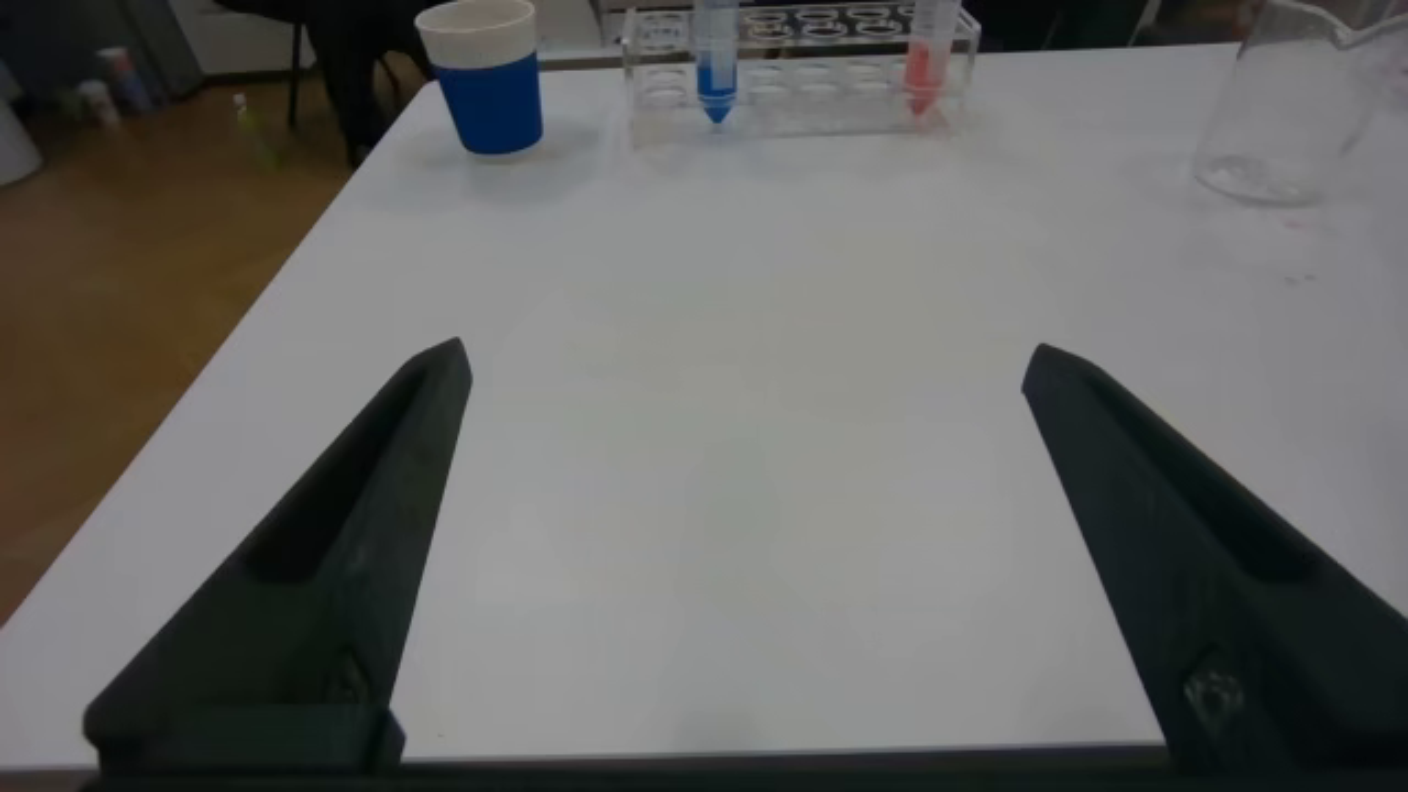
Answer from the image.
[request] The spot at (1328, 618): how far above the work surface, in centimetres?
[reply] 14.2 cm
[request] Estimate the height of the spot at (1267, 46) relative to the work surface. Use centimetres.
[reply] 8.5 cm
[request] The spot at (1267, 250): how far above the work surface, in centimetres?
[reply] 0.0 cm
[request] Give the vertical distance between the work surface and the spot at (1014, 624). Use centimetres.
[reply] 0.0 cm
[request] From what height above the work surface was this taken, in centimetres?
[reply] 21.9 cm
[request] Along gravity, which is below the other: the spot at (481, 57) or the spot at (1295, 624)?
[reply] the spot at (481, 57)
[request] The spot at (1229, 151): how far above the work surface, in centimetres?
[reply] 2.7 cm
